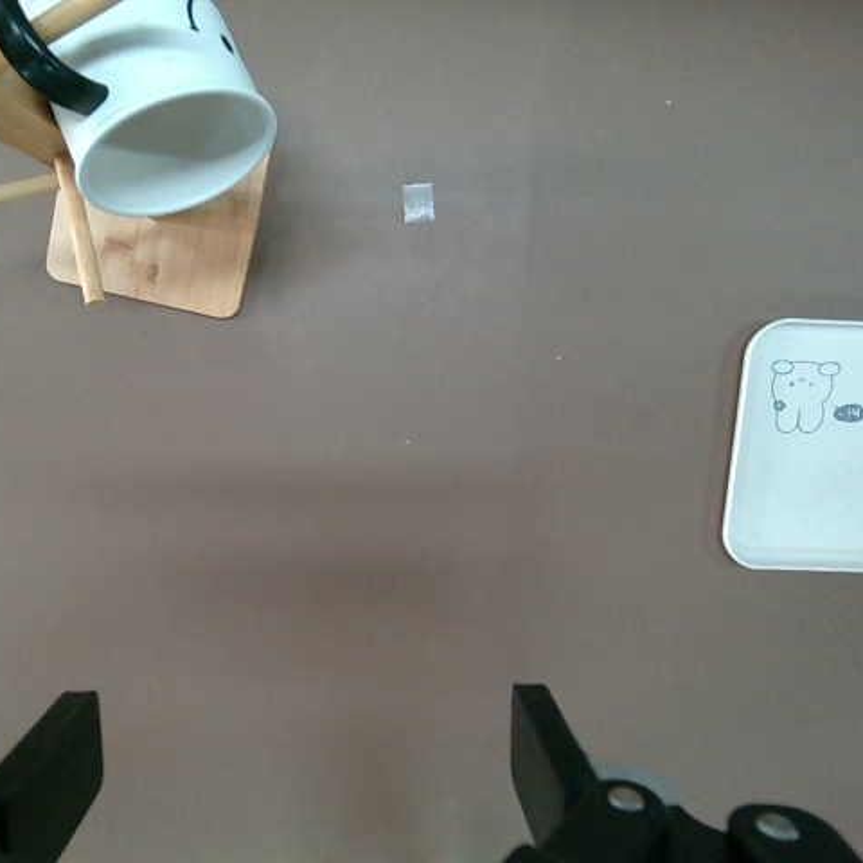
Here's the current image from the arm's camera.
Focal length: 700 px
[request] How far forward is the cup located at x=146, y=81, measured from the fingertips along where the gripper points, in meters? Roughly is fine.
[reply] About 0.13 meters along the axis.
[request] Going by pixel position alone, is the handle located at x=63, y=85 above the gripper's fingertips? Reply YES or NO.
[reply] YES.
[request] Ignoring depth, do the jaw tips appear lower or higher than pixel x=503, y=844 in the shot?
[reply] The jaw tips are higher in the shot.
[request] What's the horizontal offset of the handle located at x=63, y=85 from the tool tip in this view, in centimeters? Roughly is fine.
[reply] My estimate is 10 centimeters left.
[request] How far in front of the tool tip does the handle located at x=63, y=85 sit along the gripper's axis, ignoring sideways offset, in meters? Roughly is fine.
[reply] Estimated 0.11 meters.
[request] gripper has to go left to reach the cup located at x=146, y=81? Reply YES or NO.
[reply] YES.
